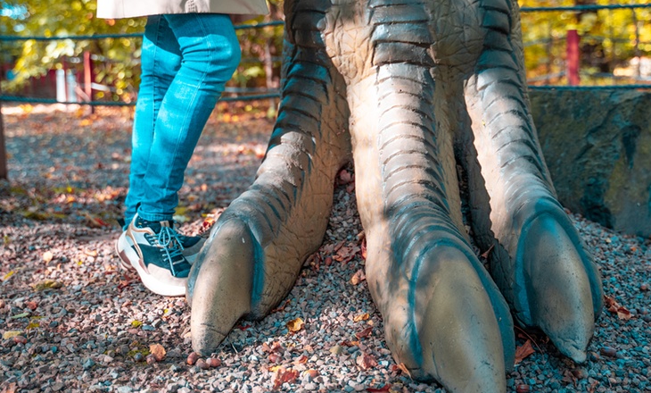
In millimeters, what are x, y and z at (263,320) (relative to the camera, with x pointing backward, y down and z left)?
(-2370, 426, 214)

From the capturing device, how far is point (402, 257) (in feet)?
6.81

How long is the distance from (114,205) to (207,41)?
2.71 m

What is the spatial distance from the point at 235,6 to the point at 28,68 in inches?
387

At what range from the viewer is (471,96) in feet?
8.36

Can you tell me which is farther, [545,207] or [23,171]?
[23,171]

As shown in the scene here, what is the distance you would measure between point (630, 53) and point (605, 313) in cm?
1225

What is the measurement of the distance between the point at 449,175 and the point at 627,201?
65.5 inches

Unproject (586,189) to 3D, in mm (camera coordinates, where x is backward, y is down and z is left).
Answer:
(-3660, -36, -1391)

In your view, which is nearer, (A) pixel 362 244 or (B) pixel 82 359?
(B) pixel 82 359

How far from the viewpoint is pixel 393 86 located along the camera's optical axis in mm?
2459

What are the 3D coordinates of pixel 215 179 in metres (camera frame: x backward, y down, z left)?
(-5.95, -0.15, 0.96)

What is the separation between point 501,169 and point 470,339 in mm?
798

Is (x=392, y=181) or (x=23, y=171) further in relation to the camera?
(x=23, y=171)

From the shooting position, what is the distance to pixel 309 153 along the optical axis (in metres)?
2.58

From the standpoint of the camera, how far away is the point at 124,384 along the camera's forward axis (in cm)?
203

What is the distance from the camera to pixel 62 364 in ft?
7.07

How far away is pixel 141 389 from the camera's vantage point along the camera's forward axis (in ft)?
6.55

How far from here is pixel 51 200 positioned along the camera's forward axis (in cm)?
488

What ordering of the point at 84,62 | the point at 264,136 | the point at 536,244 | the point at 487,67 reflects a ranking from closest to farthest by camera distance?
the point at 536,244 < the point at 487,67 < the point at 264,136 < the point at 84,62

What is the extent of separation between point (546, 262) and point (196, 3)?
1426 millimetres

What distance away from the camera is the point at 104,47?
39.2ft

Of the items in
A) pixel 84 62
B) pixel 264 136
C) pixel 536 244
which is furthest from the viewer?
pixel 84 62
